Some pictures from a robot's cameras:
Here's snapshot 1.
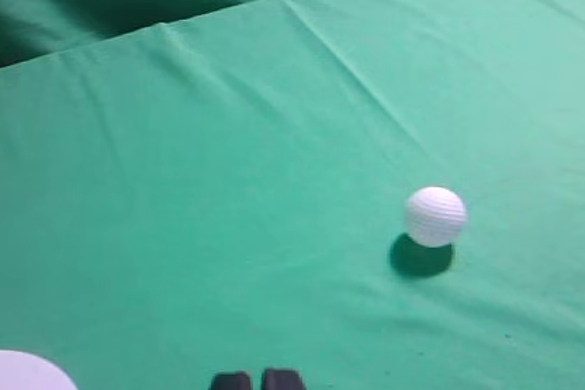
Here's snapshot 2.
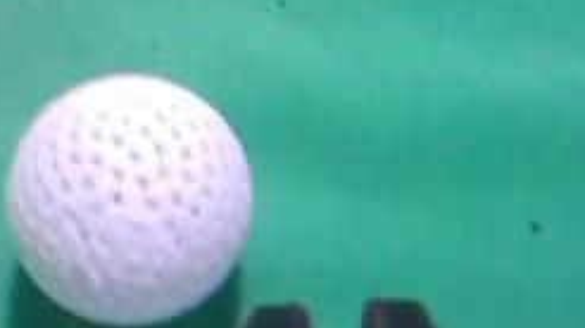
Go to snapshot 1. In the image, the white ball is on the right.
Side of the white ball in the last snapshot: left.
